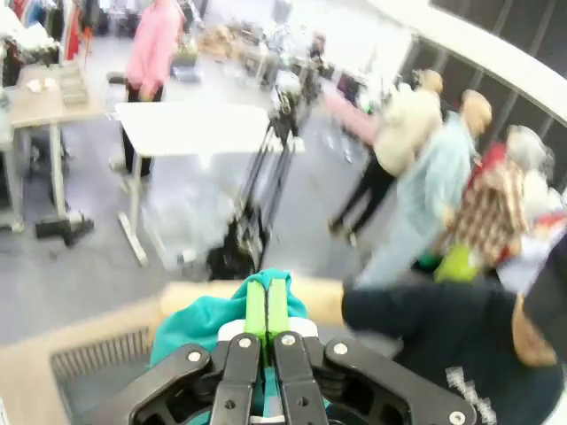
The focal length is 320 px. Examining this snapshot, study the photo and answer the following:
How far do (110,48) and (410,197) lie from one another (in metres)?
6.128

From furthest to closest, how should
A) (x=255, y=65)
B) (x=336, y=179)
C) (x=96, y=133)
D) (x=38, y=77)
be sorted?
(x=255, y=65), (x=336, y=179), (x=96, y=133), (x=38, y=77)

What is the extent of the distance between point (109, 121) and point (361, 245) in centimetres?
312.5

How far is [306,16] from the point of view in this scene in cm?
576.3

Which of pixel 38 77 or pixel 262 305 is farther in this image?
pixel 38 77

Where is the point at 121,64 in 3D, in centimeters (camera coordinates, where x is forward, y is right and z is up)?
(438.7, -266.2, 257.5)

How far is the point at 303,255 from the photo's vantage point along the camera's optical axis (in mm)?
2628

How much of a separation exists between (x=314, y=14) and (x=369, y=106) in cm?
312.7

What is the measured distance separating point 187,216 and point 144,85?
1023mm

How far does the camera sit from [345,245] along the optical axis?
115.17 inches

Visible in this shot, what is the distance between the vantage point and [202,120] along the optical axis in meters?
1.916

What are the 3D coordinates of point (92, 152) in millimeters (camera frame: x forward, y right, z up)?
(2710, -1863, 664)

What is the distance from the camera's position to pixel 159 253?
2077mm

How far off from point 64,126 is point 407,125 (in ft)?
11.257

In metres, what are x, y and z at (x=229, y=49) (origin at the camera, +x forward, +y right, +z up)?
(5.797, -1.103, 3.459)

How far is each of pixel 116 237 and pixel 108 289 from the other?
45.8 centimetres

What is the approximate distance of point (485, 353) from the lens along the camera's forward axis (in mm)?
457

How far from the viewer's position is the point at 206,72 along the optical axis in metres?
5.321

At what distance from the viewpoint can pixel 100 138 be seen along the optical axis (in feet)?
9.656

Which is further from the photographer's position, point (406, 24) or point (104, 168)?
point (406, 24)

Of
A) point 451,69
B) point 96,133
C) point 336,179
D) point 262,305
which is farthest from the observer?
point 451,69

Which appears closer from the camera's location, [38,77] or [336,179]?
[38,77]

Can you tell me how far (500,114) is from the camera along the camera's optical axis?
12.962ft
